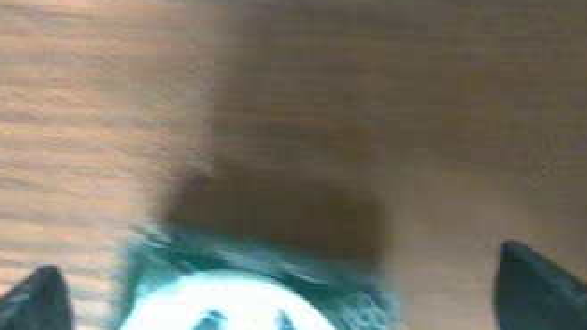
How far must the fingertips go to be at the dark green packet @ 304,327? No need to be exact. Reply in plain English. Roughly 41 millimeters.
